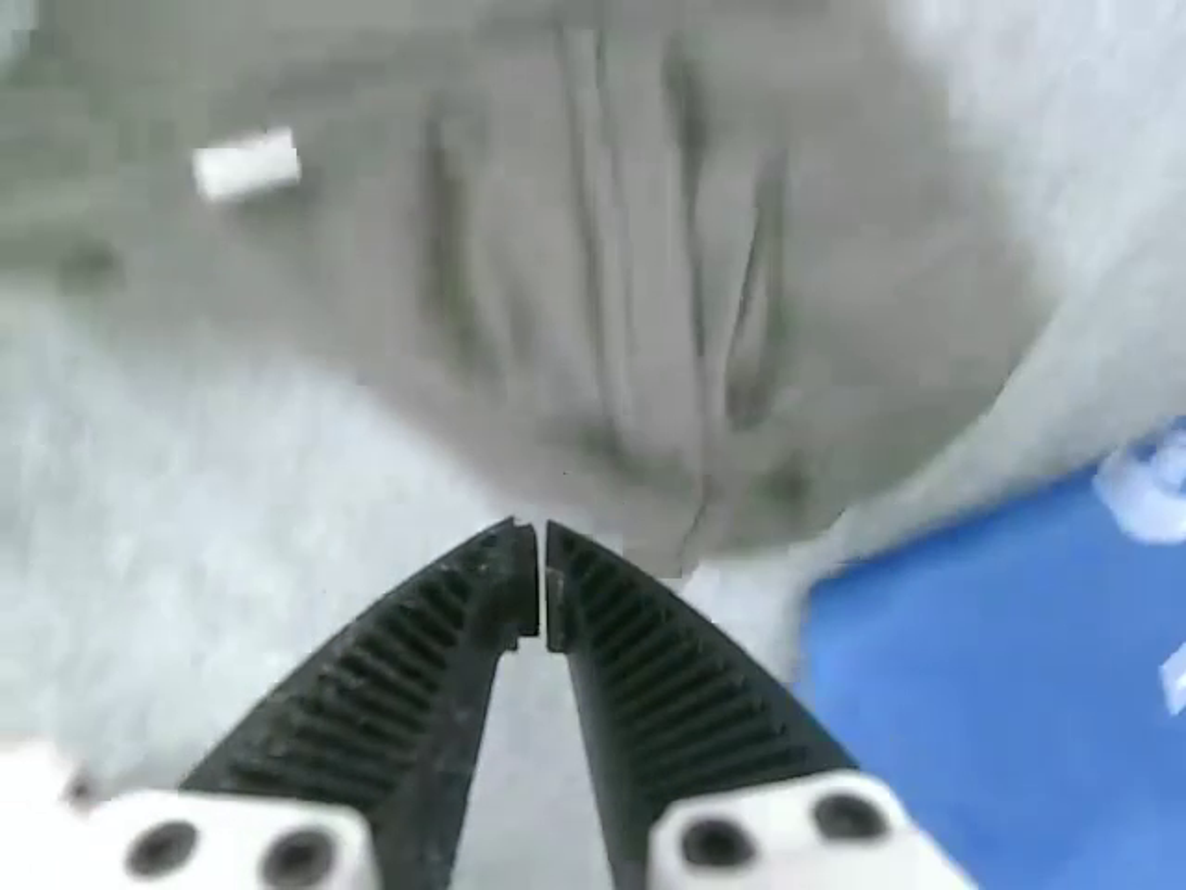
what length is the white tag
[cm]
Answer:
2.3 cm.
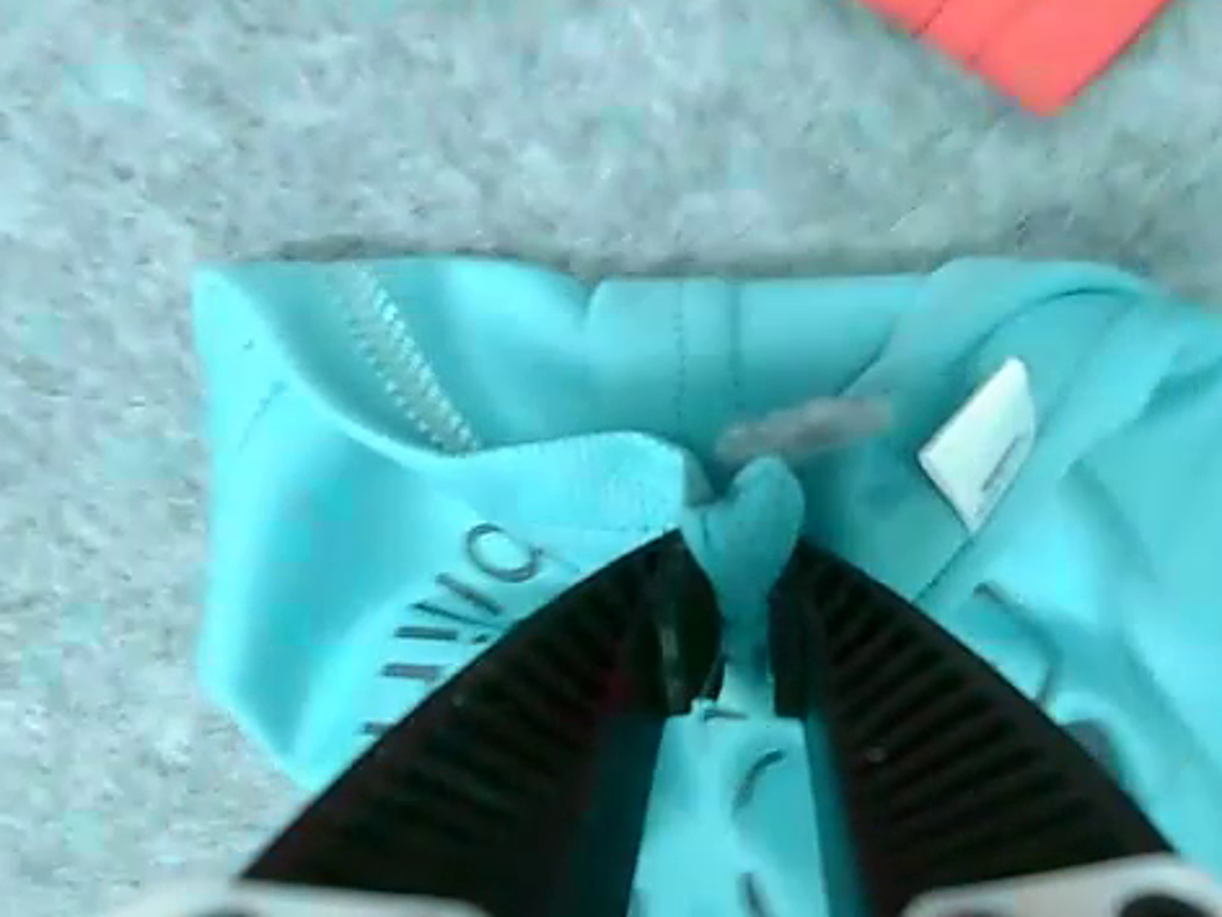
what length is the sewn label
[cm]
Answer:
1.6 cm.
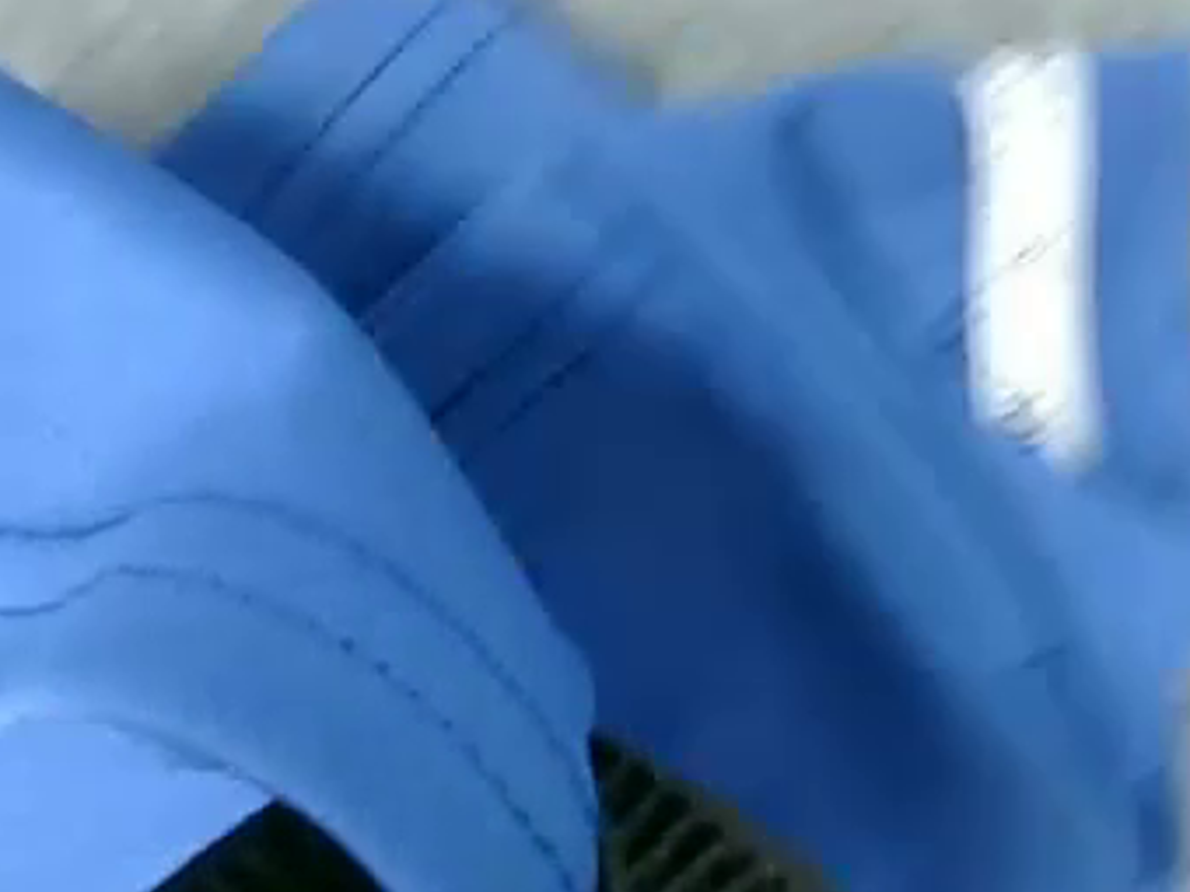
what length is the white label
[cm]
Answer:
4.7 cm.
